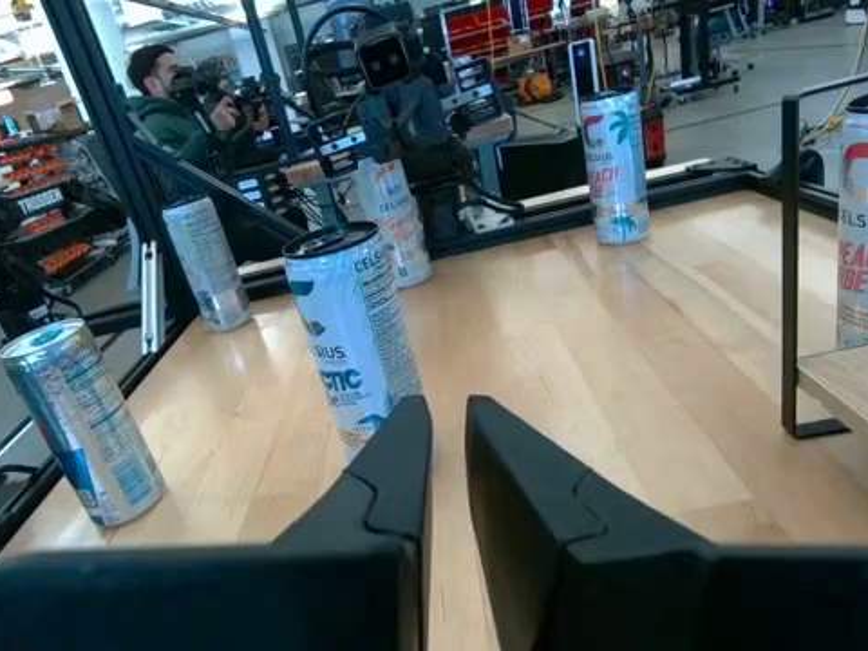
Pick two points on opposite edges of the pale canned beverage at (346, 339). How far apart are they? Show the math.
Real size ≈ 5.3 cm
Edge pixels: (312, 351), (402, 321)
Size in pixels = √((402 − 312)² + (351 − 321)²) = 95 px
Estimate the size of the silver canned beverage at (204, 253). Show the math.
Real size ≈ 14.9 cm
Edge pixels: (186, 203), (231, 327)
Size in pixels = √((231 − 186)² + (327 − 203)²) = 132 px
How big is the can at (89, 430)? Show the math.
Real size ≈ 13.9 cm
Edge pixels: (37, 329), (134, 517)
Size in pixels = √((134 − 37)² + (517 − 329)²) = 212 px
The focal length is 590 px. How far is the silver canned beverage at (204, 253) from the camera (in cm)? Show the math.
Depth = focal length × real size ÷ size in pixels = 590 × 14.9 ÷ 132 = 66.6 cm
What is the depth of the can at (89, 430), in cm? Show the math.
Depth = focal length × real size ÷ size in pixels = 590 × 13.9 ÷ 212 = 38.7 cm
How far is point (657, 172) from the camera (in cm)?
80.8
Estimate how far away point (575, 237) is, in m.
0.696
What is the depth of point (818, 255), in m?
0.503
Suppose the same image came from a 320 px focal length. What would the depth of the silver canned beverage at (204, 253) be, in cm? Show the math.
Depth = focal length × real size ÷ size in pixels = 320 × 14.9 ÷ 132 = 36.1 cm
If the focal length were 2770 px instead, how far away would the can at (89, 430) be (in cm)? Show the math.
Depth = focal length × real size ÷ size in pixels = 2770 × 13.9 ÷ 212 = 181.6 cm
